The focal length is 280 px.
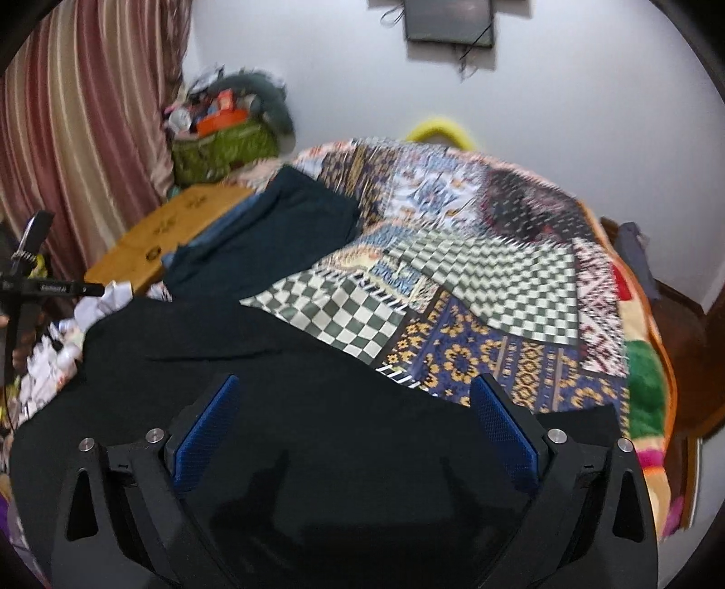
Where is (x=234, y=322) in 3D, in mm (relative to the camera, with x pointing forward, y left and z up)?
(247, 113, -21)

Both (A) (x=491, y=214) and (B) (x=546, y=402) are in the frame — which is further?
(A) (x=491, y=214)

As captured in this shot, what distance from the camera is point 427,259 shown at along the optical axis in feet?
1.121

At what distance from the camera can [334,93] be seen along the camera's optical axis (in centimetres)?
119.6

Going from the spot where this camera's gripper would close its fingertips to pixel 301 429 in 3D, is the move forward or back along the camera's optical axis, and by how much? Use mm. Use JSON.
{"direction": "forward", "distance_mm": 43}

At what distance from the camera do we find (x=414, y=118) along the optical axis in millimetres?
1153

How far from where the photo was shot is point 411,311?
29.0 centimetres

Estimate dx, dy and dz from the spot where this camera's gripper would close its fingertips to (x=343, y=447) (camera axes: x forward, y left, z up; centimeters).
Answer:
(3.4, 0.9, -5.8)

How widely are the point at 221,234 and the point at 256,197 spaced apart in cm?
11.7

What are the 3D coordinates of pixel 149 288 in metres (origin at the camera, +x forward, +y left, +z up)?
(0.490, 0.443, 0.025)

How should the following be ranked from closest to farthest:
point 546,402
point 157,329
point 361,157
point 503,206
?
1. point 546,402
2. point 157,329
3. point 503,206
4. point 361,157

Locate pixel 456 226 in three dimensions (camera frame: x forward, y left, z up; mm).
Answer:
(475, -184, 135)

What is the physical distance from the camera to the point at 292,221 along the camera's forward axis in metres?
0.471

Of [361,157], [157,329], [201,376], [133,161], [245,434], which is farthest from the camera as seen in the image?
[133,161]

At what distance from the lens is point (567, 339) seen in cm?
26.6

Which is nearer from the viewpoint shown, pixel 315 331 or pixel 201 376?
pixel 201 376

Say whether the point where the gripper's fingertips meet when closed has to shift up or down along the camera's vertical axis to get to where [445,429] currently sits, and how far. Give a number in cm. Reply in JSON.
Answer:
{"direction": "down", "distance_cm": 5.6}

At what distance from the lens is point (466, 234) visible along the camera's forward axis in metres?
0.449

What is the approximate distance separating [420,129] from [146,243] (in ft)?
4.120

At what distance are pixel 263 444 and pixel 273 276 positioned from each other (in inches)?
10.39

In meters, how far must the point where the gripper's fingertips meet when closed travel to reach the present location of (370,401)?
0.082

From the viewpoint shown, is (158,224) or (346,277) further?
(158,224)

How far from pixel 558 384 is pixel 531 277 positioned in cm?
18.3

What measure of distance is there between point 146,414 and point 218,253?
0.318m

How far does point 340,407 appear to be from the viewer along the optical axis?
0.628 feet

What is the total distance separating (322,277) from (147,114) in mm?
1841

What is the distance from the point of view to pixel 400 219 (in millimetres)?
507
